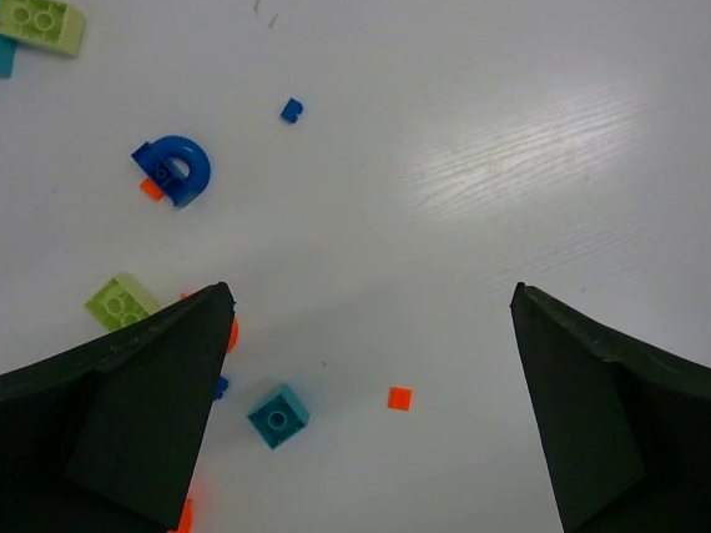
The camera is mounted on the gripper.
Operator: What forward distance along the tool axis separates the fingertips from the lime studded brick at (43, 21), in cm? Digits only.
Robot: 25.6
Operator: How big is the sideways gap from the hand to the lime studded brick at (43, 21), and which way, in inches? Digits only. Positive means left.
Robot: +9.4
